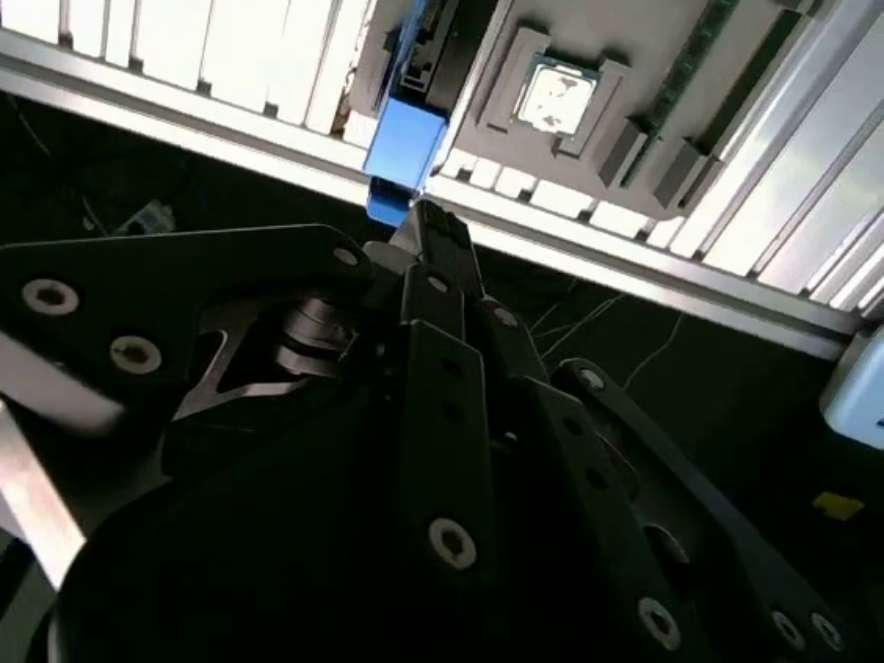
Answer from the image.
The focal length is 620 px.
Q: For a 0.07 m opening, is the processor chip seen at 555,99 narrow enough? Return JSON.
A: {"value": true}
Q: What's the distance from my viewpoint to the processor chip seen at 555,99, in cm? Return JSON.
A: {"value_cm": 32.4}
